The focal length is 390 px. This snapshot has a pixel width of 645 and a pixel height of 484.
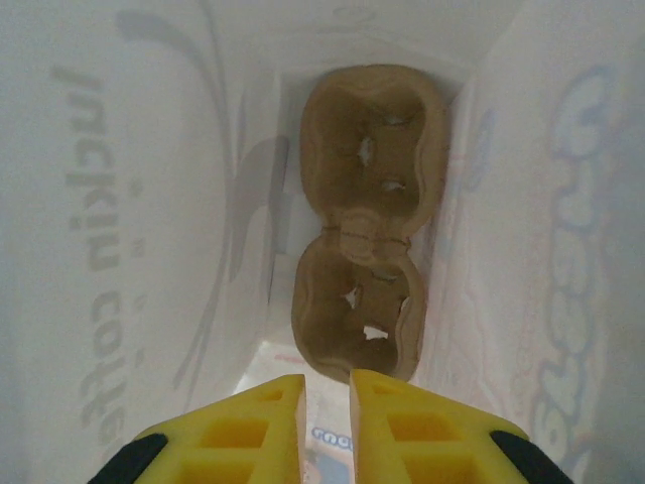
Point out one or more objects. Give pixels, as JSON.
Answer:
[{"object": "brown two-cup cardboard carrier", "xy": [368, 232]}]

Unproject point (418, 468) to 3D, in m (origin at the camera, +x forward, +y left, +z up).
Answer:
(0.059, -0.014, -0.034)

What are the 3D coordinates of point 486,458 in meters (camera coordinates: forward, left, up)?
(0.057, -0.024, -0.031)

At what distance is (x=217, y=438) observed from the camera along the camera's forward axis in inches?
2.76

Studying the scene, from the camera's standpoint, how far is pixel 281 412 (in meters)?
0.071

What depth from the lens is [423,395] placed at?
76 mm

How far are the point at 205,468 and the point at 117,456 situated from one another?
0.044ft

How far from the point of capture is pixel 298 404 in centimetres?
7.8

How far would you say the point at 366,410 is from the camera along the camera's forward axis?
0.072 metres

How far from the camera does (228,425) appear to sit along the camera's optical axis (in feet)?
0.235

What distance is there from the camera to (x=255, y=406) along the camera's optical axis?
0.241 ft

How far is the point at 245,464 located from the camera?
58mm
